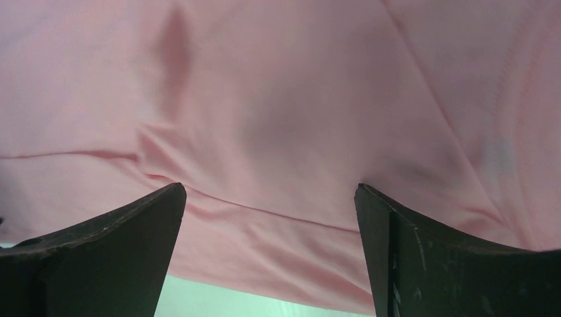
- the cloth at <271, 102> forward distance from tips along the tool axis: 42 millimeters
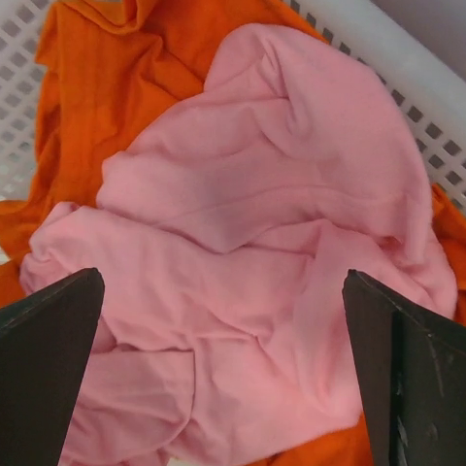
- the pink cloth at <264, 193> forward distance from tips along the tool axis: 64 millimeters
